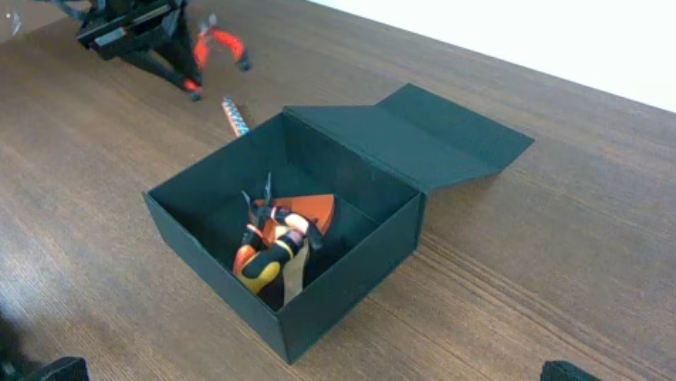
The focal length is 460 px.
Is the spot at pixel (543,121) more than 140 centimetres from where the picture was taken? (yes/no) No.
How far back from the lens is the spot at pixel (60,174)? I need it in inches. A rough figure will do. 23
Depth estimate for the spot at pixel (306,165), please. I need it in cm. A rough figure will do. 55
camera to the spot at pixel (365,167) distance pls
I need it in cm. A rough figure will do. 47
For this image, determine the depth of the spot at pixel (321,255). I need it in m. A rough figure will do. 0.47
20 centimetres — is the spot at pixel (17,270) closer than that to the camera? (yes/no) No.
